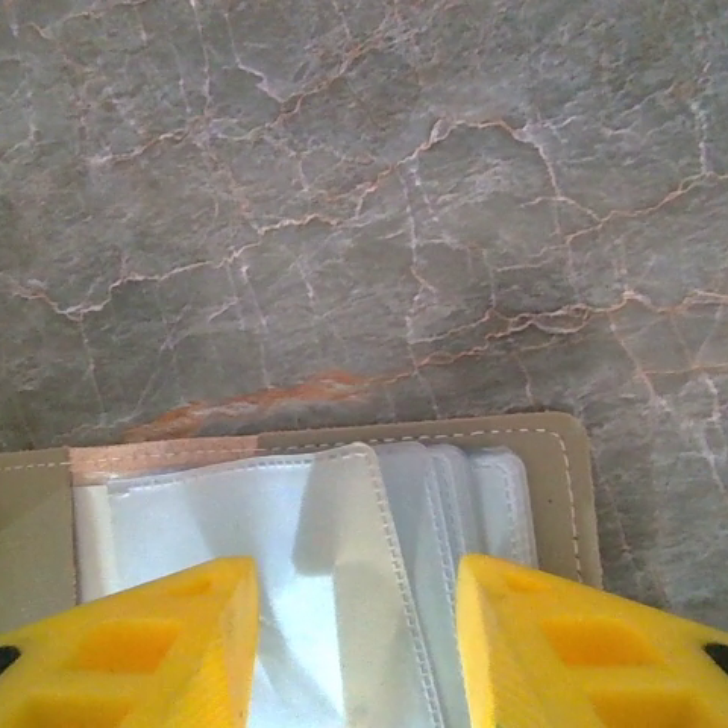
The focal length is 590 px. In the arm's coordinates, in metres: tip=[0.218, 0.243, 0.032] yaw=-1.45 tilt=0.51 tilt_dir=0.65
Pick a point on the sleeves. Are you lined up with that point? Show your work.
Sleeves: pixel (213, 516)
Where the gripper would land: (370, 563)
Offset right in the image ≈ -0.030 m
Offset up in the image ≈ 0.006 m
Image right, in the arm's axes = (cos(yaw), sin(yaw)) = (cos(-1.45), sin(-1.45)) = (0.121, -0.993)
Image up, in the arm's axes = (-sin(yaw), cos(yaw)) = (0.993, 0.121)
Move = offset right × image right + offset up × image up = -0.030 × (0.121, -0.993) + 0.006 × (0.993, 0.121) = (0.002, 0.031) m
Goal = tip + move = (0.218, 0.243) + (0.002, 0.031) = (0.220, 0.274) m
Length of the move = √(0.002² + 0.031²) = 0.031 m
Lined up (within 0.02 m)? 0.031 ≥ 0.02, so no
